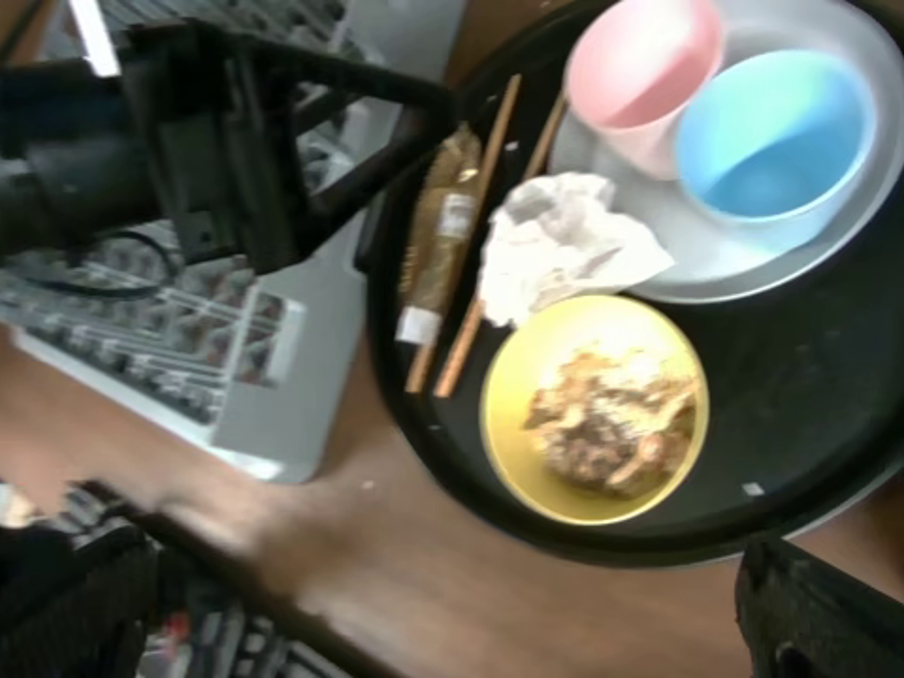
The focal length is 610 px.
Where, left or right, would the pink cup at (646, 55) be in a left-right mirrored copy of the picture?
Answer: left
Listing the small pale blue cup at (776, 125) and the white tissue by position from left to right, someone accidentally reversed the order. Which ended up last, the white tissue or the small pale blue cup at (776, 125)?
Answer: the white tissue
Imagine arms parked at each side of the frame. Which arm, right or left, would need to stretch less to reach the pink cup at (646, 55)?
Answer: right
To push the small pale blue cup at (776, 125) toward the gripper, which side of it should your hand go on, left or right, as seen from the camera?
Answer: right
